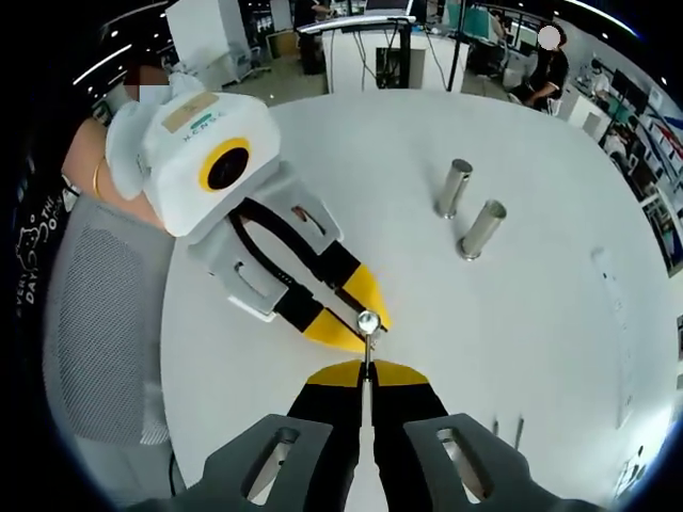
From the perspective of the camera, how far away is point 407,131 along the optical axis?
29.5 cm

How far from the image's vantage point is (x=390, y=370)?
0.307 feet

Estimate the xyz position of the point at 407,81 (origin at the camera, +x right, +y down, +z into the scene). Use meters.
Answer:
(0.179, -0.624, 0.592)

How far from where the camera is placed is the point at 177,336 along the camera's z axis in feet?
0.570

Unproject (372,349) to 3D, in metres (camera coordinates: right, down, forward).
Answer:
(0.013, 0.068, 0.163)

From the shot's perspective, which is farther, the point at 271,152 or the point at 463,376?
the point at 463,376

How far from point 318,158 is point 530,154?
36.9cm

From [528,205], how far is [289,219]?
28.9 centimetres

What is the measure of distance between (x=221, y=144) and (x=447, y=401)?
0.215 meters

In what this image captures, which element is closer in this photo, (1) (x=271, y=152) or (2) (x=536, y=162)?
(1) (x=271, y=152)

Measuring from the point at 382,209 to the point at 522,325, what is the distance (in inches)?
7.28

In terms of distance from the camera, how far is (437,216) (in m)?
0.223

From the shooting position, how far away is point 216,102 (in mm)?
60

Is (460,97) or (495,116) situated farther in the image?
(460,97)

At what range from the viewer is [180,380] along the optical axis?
15.3 centimetres

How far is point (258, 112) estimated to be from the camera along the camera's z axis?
0.070m

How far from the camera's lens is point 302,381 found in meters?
0.159

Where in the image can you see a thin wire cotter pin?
[367,350]
